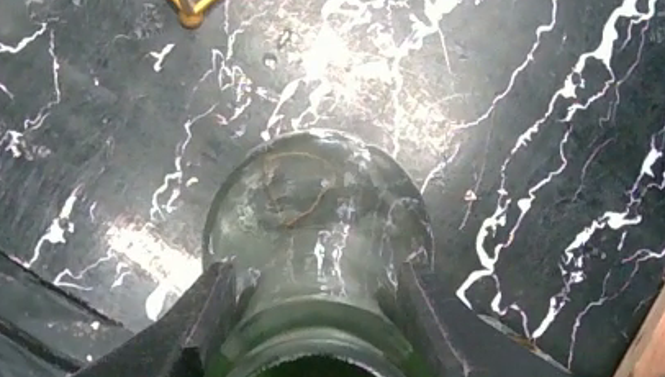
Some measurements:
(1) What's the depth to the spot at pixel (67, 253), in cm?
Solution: 37.4 cm.
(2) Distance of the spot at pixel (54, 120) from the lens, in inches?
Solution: 14.4 in.
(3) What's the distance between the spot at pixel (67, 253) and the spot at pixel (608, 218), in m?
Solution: 0.301 m.
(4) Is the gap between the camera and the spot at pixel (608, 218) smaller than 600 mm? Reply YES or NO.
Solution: YES.
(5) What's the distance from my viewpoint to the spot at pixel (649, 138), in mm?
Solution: 408 mm.
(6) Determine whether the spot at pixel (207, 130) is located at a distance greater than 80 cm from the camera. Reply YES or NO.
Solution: NO.
